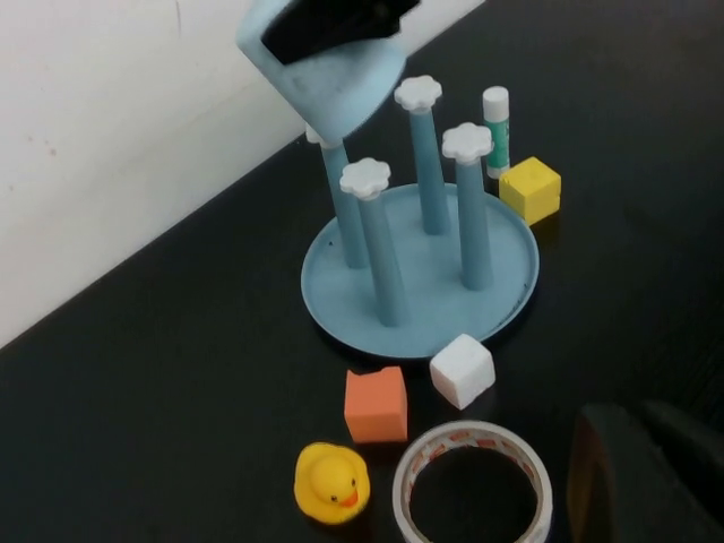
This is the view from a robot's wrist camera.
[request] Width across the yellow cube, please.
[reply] About 5.3 cm.
